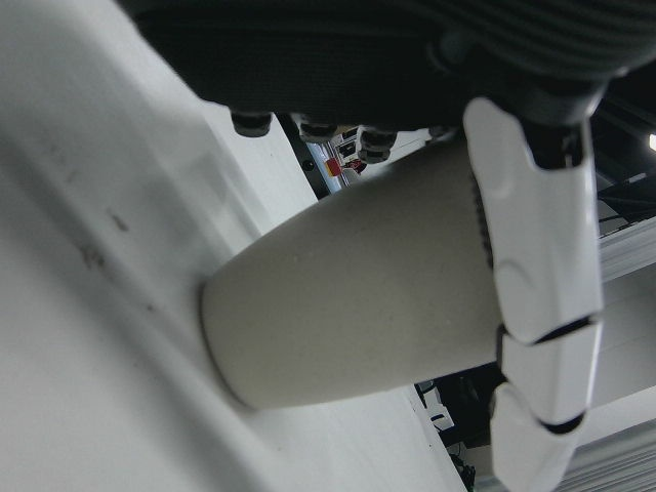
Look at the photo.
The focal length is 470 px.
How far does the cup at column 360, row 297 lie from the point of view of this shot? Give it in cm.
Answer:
13.0 cm.
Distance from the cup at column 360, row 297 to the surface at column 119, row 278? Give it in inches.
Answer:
2.5 in.
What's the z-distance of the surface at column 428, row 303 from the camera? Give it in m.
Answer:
0.124 m.
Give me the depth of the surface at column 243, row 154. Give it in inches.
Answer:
12.5 in.
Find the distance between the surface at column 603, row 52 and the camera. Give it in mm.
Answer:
61 mm.
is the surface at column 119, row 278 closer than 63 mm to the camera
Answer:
No.
